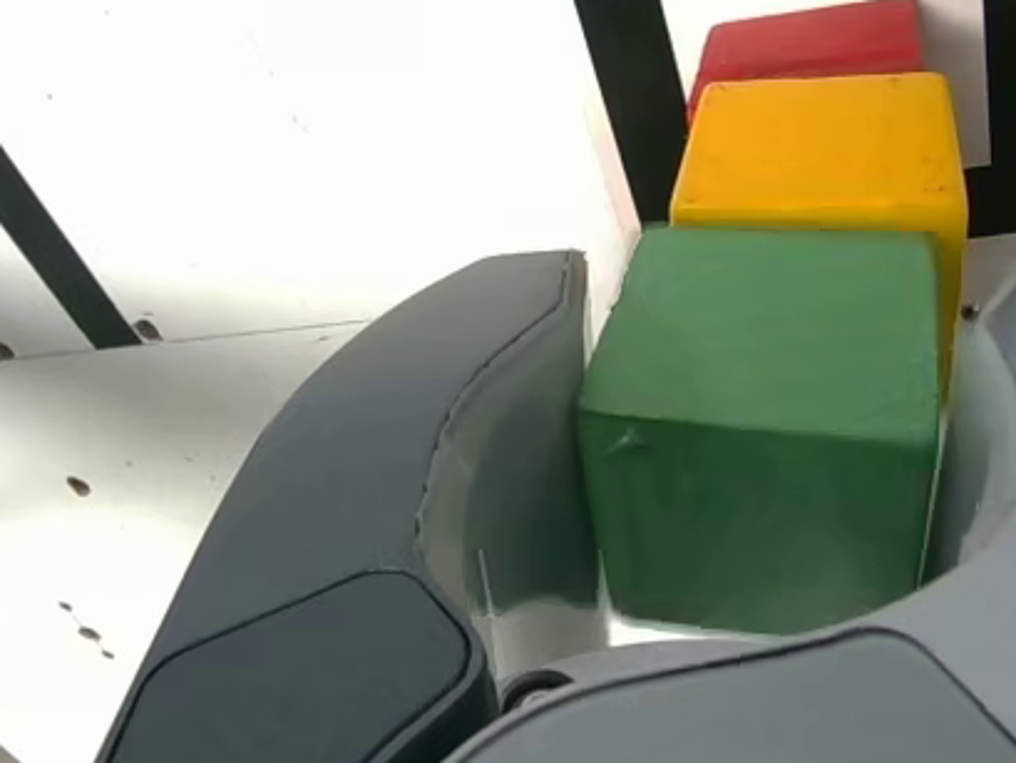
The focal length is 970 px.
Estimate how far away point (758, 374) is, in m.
0.106
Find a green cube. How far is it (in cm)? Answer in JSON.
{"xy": [761, 393], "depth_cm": 10.4}
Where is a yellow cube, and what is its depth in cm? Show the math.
Pixel: (820, 152)
Edges: (674, 199), (964, 226)
Span in pixels = sqrt((964 - 674)^2 + (226 - 199)^2) = 291 px
Real span ≈ 3.8 cm
Distance from the camera = focal length * real span / span in pixels = 970 * 3.8 / 291 = 12.7 cm
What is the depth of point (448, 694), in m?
0.066
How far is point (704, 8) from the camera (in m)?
0.199
